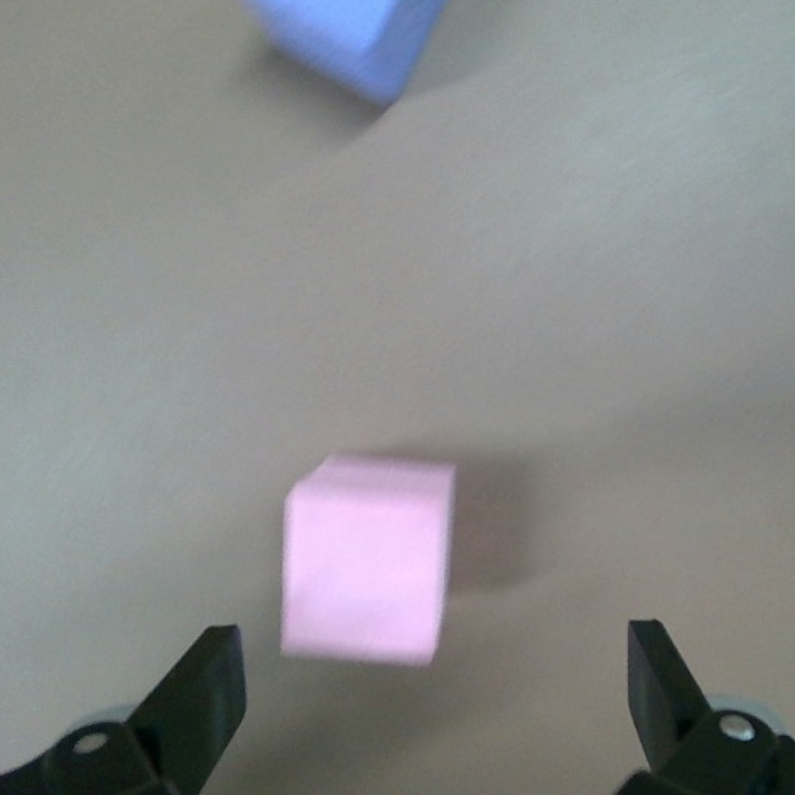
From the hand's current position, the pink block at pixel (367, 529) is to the left.
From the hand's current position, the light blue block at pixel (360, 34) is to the left.
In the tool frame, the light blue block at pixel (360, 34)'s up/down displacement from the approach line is 17.8 cm up.
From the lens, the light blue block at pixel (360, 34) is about 23.0 cm away.
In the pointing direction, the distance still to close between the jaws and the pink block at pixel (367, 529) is 8.0 cm.
